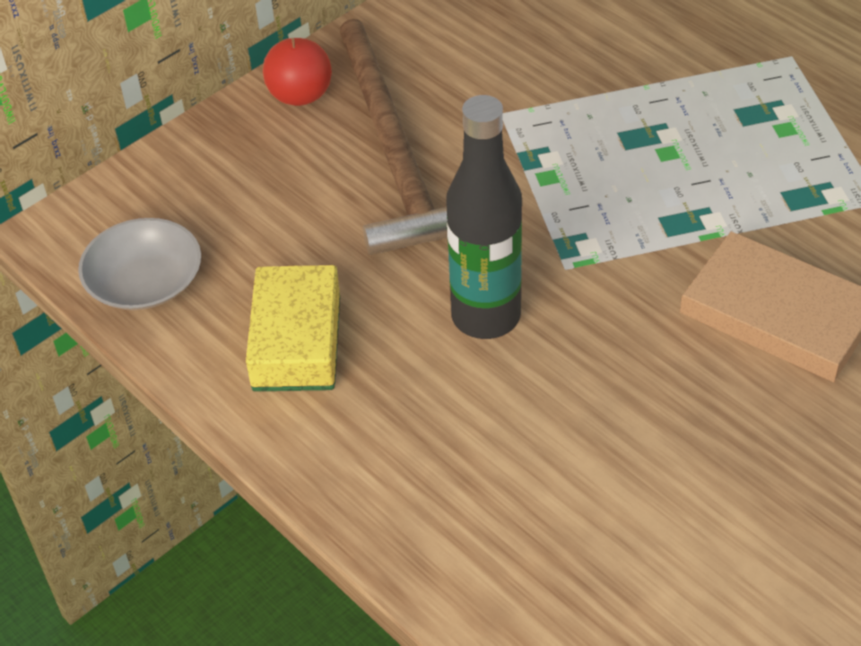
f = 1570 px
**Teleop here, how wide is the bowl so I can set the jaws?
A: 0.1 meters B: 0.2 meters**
A

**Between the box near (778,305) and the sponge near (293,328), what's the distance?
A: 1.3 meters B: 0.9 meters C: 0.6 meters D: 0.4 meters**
D

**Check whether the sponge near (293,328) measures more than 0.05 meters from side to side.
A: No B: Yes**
B

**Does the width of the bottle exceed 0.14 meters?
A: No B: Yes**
A

